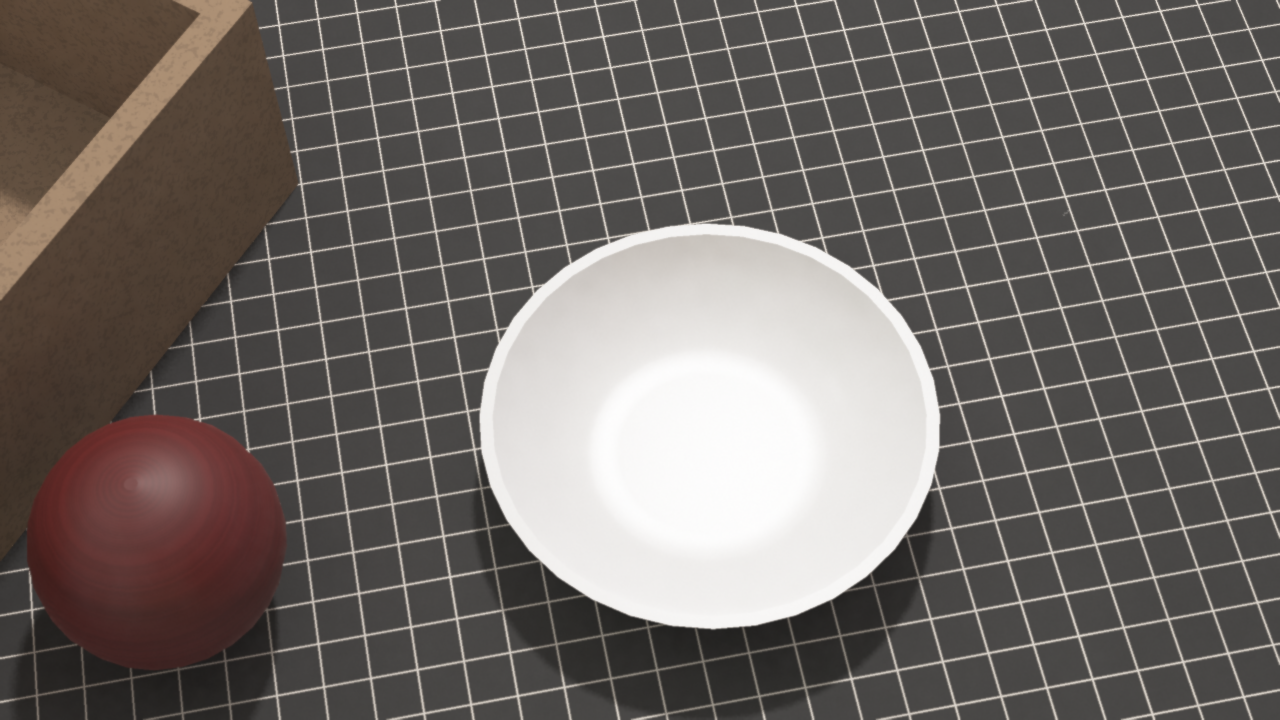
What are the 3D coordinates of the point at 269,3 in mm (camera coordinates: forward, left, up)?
(606, 104, 100)

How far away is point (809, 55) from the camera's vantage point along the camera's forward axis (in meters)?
0.59

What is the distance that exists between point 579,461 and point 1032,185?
0.15 m

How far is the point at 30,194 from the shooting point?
570 millimetres

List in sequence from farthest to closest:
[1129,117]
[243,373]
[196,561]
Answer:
[1129,117] > [243,373] > [196,561]

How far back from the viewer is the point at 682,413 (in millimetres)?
534

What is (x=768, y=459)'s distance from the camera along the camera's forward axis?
52.7cm

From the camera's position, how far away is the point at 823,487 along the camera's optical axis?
523mm

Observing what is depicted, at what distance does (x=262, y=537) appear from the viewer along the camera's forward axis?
47.8 cm

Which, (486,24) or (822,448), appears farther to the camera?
(486,24)

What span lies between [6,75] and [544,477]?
198mm

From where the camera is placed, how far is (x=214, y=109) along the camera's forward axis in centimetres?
51.6

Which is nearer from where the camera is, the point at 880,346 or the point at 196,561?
the point at 196,561

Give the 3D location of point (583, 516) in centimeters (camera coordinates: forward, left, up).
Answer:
(51.8, 1.4, -3.8)

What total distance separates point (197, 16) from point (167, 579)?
13.7 cm

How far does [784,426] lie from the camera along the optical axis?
20.94 inches

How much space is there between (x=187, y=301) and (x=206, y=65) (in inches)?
2.79
